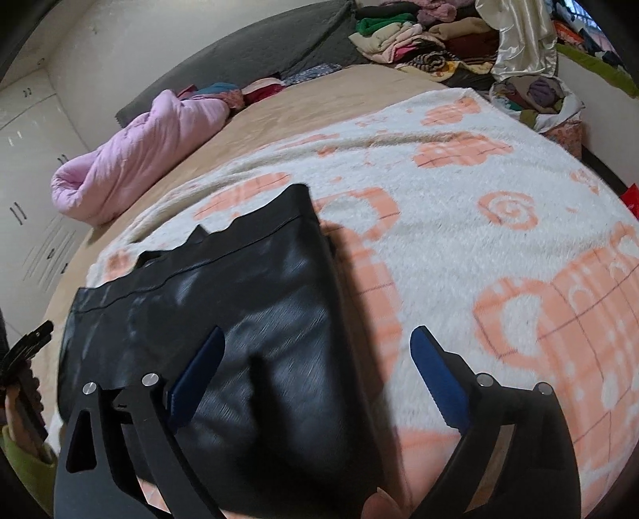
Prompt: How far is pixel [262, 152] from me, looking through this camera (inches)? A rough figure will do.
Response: I'd say 17 in.

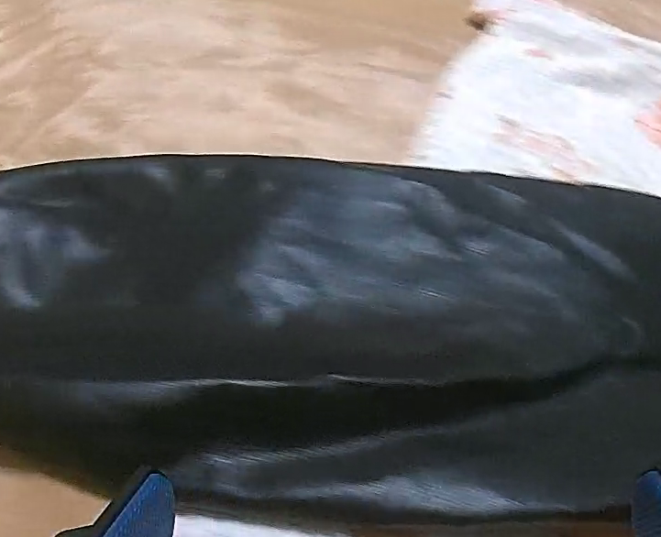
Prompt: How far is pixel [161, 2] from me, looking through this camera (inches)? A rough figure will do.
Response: I'd say 15 in.

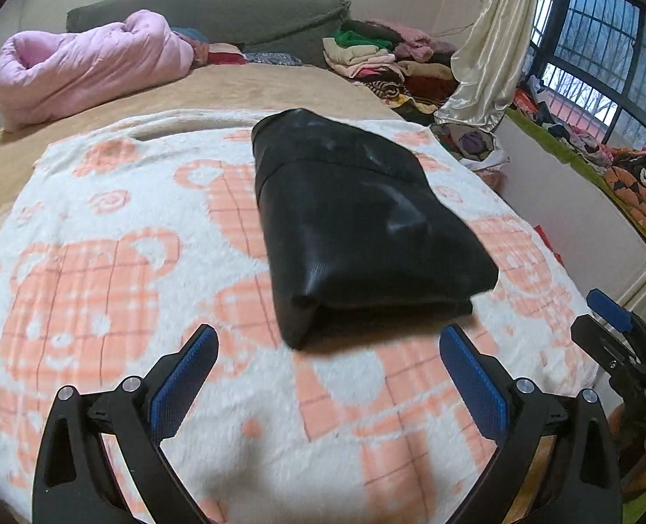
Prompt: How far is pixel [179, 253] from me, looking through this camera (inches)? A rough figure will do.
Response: I'd say 10 in.

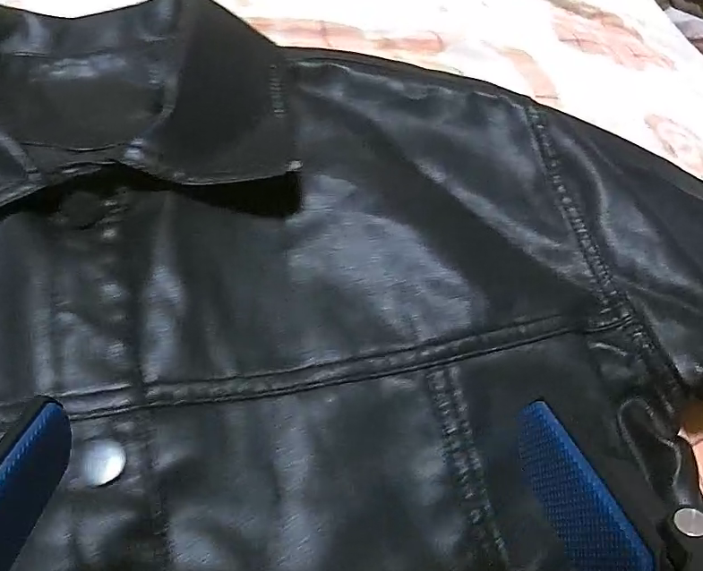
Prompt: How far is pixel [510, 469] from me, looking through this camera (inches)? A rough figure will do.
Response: I'd say 7 in.

